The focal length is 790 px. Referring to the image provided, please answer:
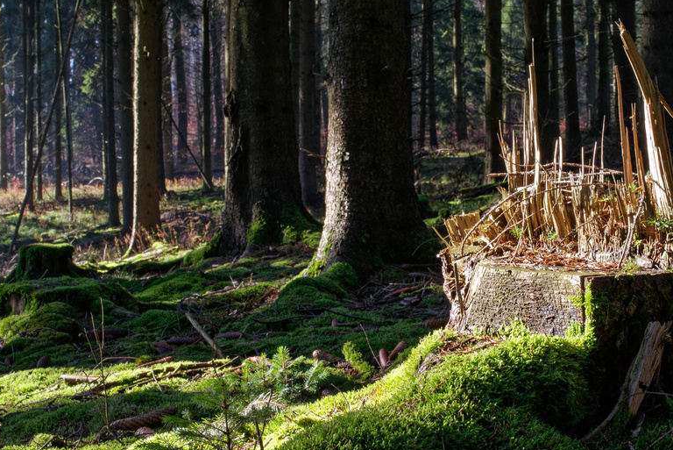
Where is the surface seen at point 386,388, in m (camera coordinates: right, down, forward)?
(0.20, 0.64, 3.08)

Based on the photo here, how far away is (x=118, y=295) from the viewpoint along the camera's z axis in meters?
7.41

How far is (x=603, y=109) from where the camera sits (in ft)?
61.6

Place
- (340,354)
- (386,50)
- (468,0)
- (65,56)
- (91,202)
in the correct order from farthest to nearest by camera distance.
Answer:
(91,202)
(468,0)
(65,56)
(386,50)
(340,354)

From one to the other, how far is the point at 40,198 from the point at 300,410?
119 ft

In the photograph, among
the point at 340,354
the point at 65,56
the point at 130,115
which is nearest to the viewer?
the point at 340,354

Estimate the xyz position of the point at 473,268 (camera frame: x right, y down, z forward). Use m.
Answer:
(0.62, 0.20, 3.51)

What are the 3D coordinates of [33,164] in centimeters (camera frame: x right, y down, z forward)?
(-409, -81, 1179)

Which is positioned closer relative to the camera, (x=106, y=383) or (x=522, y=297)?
(x=522, y=297)

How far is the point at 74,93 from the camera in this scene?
4445 centimetres

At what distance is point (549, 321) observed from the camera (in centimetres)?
300

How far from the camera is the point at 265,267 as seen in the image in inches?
329

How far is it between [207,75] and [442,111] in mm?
18339

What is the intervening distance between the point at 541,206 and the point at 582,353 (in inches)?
37.8

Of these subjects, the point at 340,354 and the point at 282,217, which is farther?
the point at 282,217

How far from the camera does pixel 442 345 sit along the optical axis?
328 centimetres

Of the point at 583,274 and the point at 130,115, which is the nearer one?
the point at 583,274

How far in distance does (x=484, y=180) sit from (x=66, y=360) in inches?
396

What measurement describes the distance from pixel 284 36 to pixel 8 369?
5325 millimetres

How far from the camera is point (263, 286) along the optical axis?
6.90m

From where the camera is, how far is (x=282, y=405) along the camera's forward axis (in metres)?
3.56

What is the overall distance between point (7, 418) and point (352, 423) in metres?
2.91

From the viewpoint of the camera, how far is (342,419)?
268 centimetres
